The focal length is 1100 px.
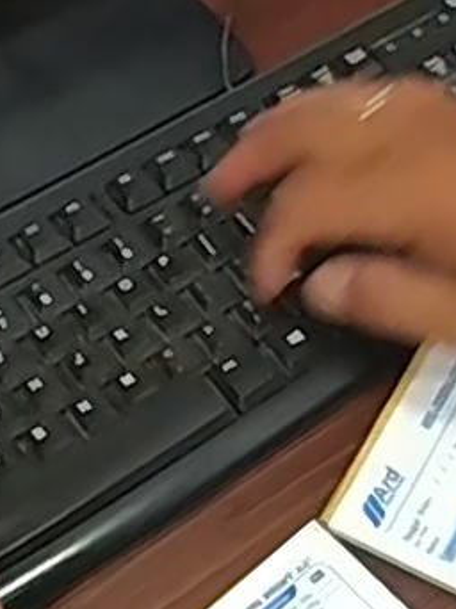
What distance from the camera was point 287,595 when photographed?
0.39 metres

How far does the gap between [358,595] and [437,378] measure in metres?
0.10

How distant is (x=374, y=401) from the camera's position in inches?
16.71

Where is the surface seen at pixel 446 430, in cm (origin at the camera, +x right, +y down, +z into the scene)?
(8.4, 4.8, 41.8)

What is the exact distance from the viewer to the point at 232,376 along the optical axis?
42.7 cm

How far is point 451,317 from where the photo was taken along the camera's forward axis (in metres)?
0.36

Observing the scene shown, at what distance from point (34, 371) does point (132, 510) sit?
0.220 feet

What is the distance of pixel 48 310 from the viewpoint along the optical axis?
0.45m

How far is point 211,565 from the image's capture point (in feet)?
1.31

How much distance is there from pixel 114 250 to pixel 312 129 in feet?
0.36

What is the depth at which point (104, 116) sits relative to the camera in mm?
537

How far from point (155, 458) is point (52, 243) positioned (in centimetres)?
10.8

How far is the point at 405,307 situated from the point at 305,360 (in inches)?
2.79

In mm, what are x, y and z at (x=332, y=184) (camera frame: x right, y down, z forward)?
(35, -40, 380)

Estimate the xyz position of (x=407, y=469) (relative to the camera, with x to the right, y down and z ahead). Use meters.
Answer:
(0.067, 0.062, 0.409)

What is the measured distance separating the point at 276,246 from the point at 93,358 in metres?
0.09

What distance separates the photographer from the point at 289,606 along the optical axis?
0.39 metres

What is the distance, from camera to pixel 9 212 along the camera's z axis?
48.0 cm
